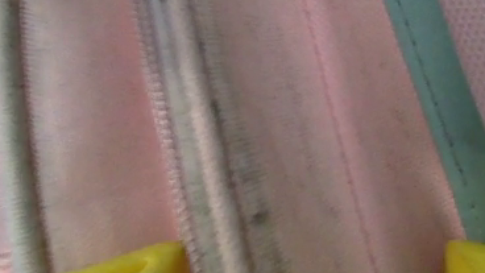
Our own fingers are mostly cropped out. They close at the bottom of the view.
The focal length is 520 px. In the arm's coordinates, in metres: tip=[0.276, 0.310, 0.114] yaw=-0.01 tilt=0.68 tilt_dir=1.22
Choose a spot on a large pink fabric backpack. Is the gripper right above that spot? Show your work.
Large pink fabric backpack: at (370, 7)
Where the gripper would land: (318, 266)
Error right in the picture ≈ 0.011 m
Error up in the picture ≈ 0.051 m
Picture right, in the arm's axes = (cos(yaw), sin(yaw)) = (cos(-0.01), sin(-0.01)) = (1.000, -0.010)
Picture up, in the arm's axes = (-sin(yaw), cos(yaw)) = (0.010, 1.000)
Move = error right * picture right + error up * picture up = 0.011 * (1.000, -0.010) + 0.051 * (0.010, 1.000) = (0.012, 0.051) m
Goal = tip + move = (0.276, 0.310) + (0.012, 0.051) = (0.288, 0.361) m
Length of the move = sqrt(0.012^2 + 0.051^2) = 0.052 m
Lined up (within 0.02 m)? 0.052 >= 0.02, so no
